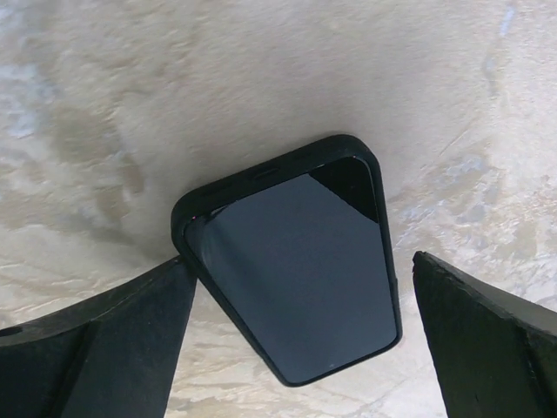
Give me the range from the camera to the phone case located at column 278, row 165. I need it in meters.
0.129 meters.
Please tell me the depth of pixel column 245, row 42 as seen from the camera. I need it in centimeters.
10.5 centimeters.
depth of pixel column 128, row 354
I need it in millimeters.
96 millimeters.
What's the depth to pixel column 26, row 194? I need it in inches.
4.7 inches.
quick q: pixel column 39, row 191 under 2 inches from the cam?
No.
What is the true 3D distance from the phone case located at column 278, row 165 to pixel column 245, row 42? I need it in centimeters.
4.0 centimeters.
